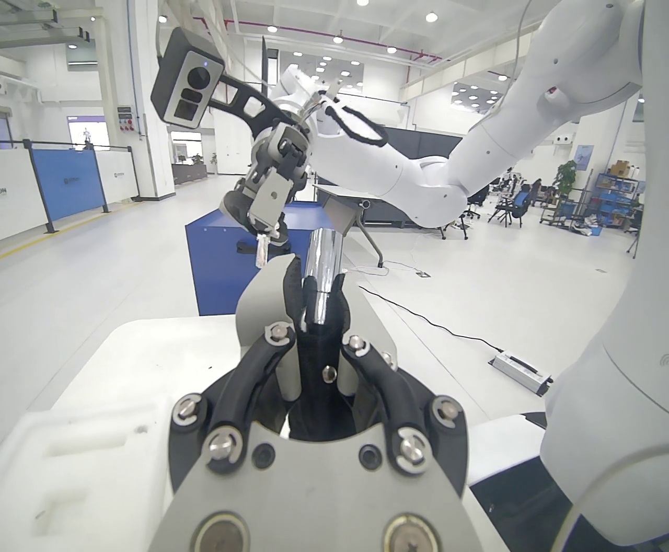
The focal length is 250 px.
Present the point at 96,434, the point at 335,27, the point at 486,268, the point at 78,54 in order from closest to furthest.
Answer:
the point at 96,434 → the point at 486,268 → the point at 78,54 → the point at 335,27

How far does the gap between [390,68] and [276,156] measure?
8.304m

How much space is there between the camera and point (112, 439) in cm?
30.7

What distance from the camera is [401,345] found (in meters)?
1.586

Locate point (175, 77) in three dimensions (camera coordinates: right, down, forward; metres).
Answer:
(-0.110, -0.155, 0.179)

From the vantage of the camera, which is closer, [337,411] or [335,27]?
[337,411]

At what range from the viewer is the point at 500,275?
2836mm

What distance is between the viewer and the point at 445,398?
76mm

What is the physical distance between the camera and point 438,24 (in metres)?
4.602

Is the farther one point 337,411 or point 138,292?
point 138,292

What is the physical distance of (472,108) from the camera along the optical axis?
6.251 meters

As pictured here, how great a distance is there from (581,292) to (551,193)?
4.923m

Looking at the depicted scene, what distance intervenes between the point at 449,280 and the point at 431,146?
187.7cm

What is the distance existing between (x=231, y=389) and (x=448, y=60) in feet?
27.687

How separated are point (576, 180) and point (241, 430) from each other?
8.399 metres

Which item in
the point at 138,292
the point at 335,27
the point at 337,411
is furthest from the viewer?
the point at 335,27

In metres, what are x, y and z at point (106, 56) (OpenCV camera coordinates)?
(-3.603, -3.785, 3.750)

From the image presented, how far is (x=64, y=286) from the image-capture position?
6.242ft

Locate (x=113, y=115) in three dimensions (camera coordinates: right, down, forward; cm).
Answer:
(-388.7, -310.6, 438.9)

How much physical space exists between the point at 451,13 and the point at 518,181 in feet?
13.424

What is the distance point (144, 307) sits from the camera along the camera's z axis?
173.5 centimetres

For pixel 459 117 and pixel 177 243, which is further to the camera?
pixel 459 117

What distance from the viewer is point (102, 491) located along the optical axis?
0.821ft
